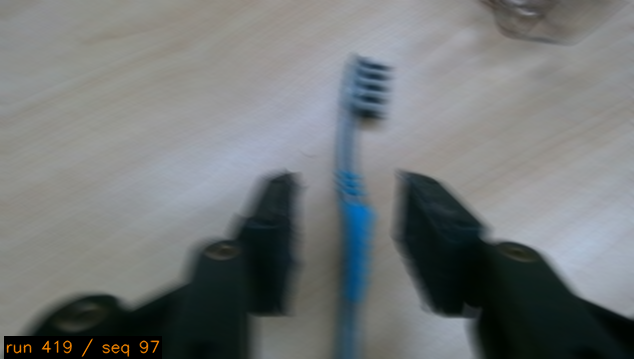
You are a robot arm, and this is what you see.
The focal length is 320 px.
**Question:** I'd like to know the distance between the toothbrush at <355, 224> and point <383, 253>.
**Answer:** Roughly 2 cm.

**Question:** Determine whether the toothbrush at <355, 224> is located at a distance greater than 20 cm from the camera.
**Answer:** No.

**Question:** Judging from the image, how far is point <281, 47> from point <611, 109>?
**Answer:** Roughly 15 cm.

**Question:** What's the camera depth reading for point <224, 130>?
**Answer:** Roughly 15 cm.

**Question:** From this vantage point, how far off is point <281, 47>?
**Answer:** Roughly 16 cm.

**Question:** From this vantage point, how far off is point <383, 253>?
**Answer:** Roughly 14 cm.

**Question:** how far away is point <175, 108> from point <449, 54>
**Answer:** Roughly 13 cm.

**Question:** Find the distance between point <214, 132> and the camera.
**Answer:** Roughly 15 cm.

